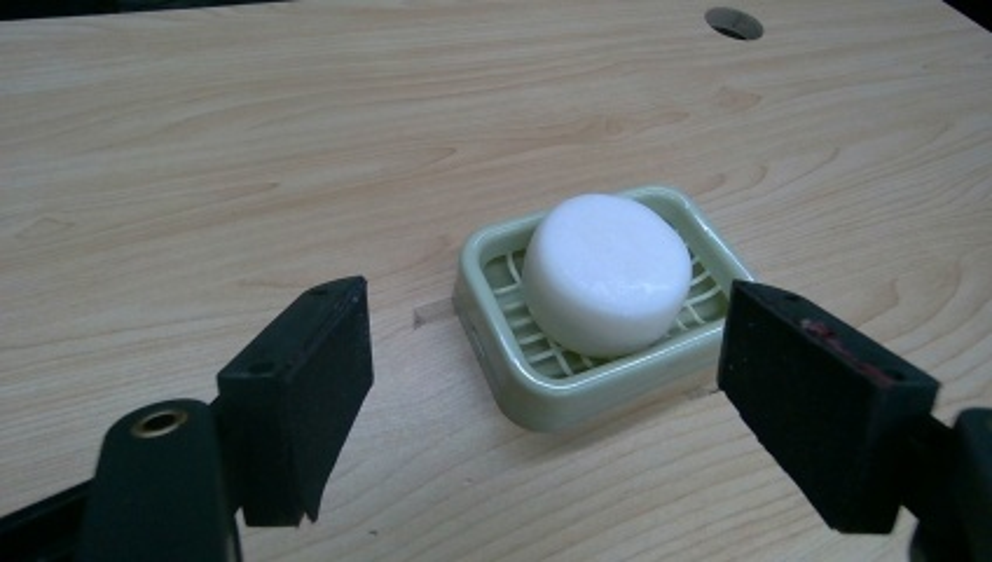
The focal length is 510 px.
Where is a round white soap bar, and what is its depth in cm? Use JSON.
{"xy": [607, 265], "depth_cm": 19.3}
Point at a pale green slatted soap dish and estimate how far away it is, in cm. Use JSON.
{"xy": [553, 385], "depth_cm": 18.4}
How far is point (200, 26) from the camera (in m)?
0.328
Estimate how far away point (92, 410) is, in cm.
19.1
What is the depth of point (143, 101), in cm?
28.4
